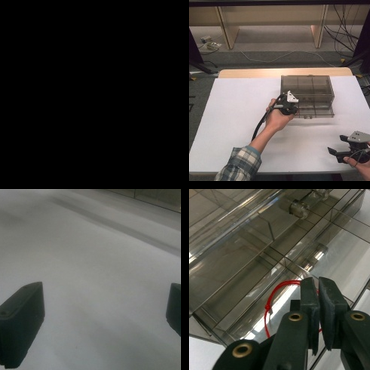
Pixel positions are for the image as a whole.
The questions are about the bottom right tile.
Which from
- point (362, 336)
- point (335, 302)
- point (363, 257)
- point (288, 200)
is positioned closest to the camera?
point (362, 336)

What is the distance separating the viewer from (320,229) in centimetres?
16.8

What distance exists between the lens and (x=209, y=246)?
0.09m

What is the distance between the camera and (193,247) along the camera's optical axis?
0.279 ft

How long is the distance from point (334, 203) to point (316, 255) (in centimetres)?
6.0

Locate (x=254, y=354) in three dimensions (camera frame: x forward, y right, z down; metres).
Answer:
(0.056, -0.008, 0.025)

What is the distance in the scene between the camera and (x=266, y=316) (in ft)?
0.56

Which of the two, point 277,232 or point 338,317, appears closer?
point 338,317

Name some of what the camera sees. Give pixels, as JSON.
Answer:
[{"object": "thin red string", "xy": [267, 307]}]

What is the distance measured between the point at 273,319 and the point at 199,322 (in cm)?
7.3

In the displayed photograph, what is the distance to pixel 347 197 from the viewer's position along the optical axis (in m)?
0.18

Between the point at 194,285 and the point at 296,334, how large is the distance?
0.06 meters

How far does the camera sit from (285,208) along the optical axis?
11.1 cm

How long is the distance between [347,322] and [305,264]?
0.13 meters

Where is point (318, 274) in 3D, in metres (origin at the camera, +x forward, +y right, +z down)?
(0.187, 0.046, -0.006)

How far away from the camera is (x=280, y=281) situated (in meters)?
0.18

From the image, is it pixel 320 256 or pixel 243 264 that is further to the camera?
pixel 320 256

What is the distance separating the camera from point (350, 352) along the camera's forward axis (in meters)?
0.06
